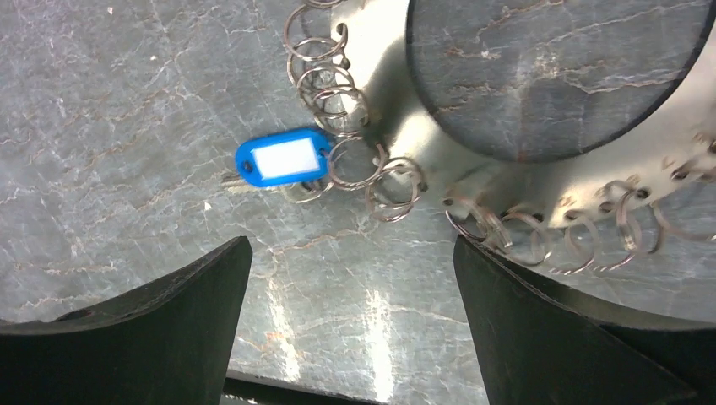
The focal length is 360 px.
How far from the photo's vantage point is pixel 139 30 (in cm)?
15.9

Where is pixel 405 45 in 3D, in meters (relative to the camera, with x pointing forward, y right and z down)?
(0.130, 0.018, -0.056)

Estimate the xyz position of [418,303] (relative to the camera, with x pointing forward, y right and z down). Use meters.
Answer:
(0.176, 0.030, 0.048)

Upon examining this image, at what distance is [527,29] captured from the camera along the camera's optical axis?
4.60 inches

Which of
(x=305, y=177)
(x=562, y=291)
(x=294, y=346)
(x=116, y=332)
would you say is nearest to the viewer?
(x=116, y=332)

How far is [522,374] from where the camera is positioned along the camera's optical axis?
3.56 inches

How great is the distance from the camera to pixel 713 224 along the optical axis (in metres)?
0.124

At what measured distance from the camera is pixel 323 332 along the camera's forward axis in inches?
8.01

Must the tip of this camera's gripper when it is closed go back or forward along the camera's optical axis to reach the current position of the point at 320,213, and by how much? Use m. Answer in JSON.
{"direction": "forward", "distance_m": 0.021}

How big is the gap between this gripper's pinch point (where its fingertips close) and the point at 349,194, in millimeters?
25

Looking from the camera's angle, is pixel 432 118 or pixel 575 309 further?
pixel 432 118

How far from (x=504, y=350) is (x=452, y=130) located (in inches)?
3.07

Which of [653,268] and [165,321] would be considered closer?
[165,321]

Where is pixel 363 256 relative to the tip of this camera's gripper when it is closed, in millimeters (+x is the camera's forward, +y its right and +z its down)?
(24, 5, 7)

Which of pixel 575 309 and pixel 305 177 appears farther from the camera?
pixel 305 177

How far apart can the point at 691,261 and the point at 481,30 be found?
0.371 feet

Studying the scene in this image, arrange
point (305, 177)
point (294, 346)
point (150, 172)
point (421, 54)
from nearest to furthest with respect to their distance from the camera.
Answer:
point (421, 54) → point (305, 177) → point (150, 172) → point (294, 346)

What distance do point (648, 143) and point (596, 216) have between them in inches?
1.18

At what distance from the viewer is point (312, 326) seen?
0.204 m

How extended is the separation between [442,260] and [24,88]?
0.777 ft

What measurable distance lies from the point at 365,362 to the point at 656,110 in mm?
174

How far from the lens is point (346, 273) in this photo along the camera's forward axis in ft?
0.594

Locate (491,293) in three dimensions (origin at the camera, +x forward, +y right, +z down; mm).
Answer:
(110, 41, 27)

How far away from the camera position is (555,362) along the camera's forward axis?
7.6cm

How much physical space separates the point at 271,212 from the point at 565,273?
0.436 feet

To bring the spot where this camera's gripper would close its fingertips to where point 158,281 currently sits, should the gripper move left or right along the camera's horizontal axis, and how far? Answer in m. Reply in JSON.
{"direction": "left", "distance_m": 0.053}

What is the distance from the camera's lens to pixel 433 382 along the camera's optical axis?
0.195 metres
